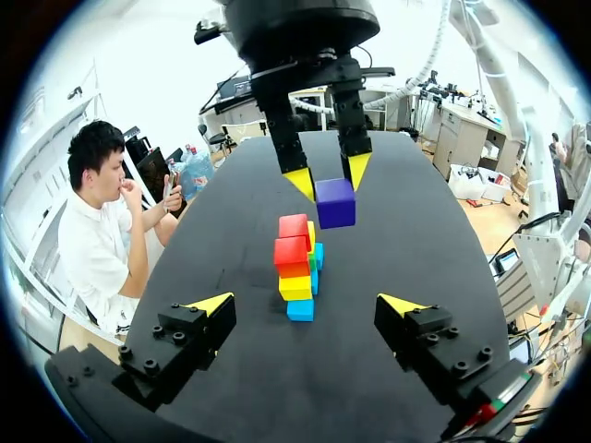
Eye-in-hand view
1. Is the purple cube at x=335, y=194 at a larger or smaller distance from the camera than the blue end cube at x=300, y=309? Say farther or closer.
closer
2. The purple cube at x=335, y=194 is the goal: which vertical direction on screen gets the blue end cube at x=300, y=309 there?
up
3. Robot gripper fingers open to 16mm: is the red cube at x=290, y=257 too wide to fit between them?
yes
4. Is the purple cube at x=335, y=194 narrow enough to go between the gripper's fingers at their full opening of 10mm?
no
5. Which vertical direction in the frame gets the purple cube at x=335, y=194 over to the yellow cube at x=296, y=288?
down
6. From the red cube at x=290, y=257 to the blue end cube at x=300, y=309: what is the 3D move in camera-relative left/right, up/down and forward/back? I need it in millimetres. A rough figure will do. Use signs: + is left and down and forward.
(-8, 74, 48)
